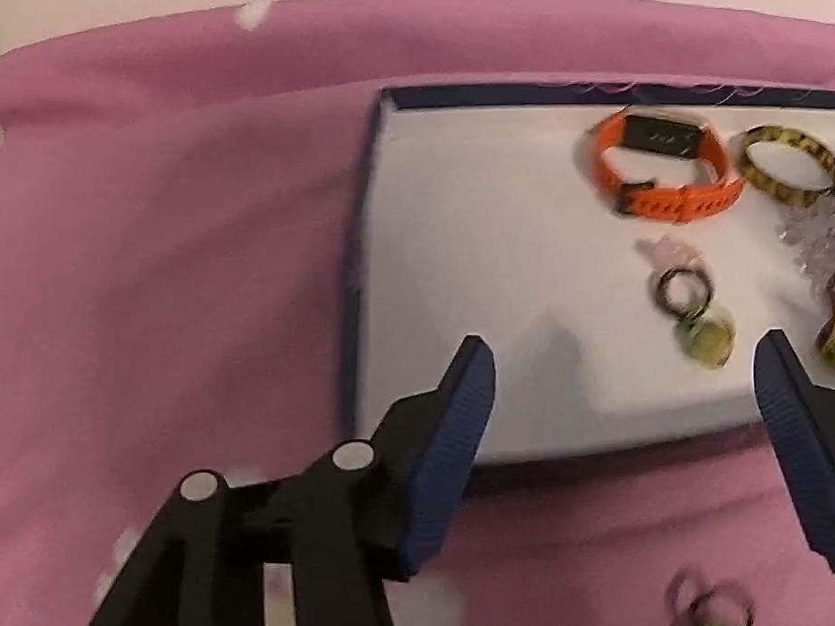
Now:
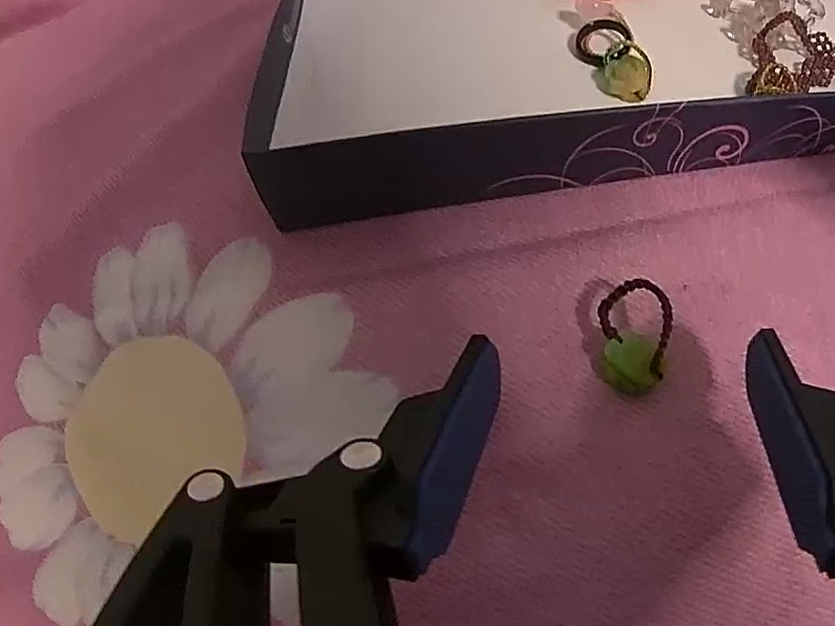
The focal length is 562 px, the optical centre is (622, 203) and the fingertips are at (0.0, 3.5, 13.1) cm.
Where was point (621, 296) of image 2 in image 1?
[709, 597]
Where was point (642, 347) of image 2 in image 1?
out of view
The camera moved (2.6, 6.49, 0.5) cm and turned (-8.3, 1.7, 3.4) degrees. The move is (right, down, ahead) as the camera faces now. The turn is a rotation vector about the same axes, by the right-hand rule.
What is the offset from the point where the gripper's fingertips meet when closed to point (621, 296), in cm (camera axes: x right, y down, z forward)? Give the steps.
Same point in image 1: (709, 597)
Lens distortion: too large to triangulate
Estimated depth ≈ 14.7 cm
Right of the camera = (x − centre x) × depth ÷ focal length = (621 − 622) × 14.7 ÷ 562 = 0.0 cm
Down from the camera = (y − centre y) × depth ÷ focal length = (296 − 203) × 14.7 ÷ 562 = 2.4 cm
Offset = (right, down, depth) − fingertips = (0.0, 2.4, 14.7) − (0.0, 3.5, 13.1) = (0.0, -1.1, 1.6) cm
Would closing now pinch that exact spot? no
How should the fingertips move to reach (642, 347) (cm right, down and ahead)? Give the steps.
Same point in image 1: out of view, so can't triangulate
Estimated depth ≈ 13.2 cm
Right of the camera = (x − centre x) × depth ÷ focal length = (642 − 622) × 13.2 ÷ 562 = 0.5 cm
Down from the camera = (y − centre y) × depth ÷ focal length = (347 − 203) × 13.2 ÷ 562 = 3.4 cm
Offset = (right, down, depth) − fingertips = (0.5, 3.4, 13.2) − (0.0, 3.5, 13.1) = (0.5, -0.1, 0.1) cm
Would closing now pinch that exact spot? yes
